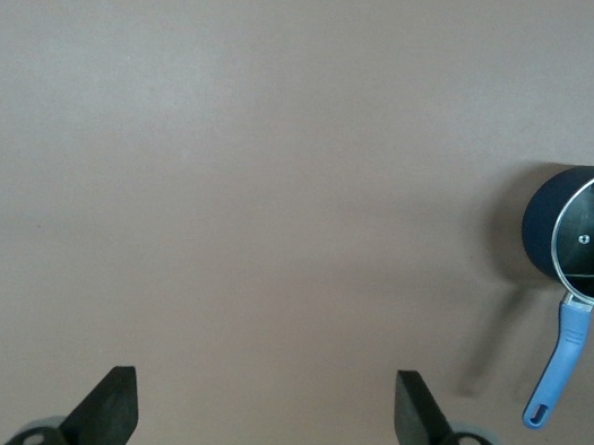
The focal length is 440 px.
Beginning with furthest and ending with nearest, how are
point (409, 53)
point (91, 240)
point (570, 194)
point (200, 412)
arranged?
point (200, 412)
point (91, 240)
point (409, 53)
point (570, 194)

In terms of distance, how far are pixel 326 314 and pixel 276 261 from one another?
0.104 meters

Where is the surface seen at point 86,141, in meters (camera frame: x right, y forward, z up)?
(-0.276, 0.572, 0.106)

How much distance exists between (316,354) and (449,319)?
0.641 feet

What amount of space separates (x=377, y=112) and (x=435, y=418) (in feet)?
1.615

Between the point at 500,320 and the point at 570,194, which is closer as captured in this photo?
the point at 570,194

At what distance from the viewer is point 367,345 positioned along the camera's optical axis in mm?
623

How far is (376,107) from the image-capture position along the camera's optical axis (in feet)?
1.849

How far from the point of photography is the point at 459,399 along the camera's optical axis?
0.639m

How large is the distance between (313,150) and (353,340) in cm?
27.3

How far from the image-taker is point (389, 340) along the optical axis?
2.041ft

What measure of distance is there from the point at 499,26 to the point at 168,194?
1.551 ft

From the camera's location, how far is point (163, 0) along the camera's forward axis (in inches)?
21.26

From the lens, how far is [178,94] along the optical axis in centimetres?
56.0

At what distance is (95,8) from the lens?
541 millimetres

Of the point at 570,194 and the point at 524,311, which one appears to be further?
the point at 524,311

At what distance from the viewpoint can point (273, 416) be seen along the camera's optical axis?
645 millimetres

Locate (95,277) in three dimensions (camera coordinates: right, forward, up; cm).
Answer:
(-28.1, 60.6, -7.7)

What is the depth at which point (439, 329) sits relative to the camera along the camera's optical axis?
619 mm

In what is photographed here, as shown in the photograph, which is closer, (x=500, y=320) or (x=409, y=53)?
(x=409, y=53)

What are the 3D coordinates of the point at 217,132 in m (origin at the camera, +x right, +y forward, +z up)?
(-0.103, 0.569, 0.116)

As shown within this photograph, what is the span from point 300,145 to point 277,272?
0.176 meters

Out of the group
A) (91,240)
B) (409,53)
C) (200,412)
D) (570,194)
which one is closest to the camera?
(570,194)
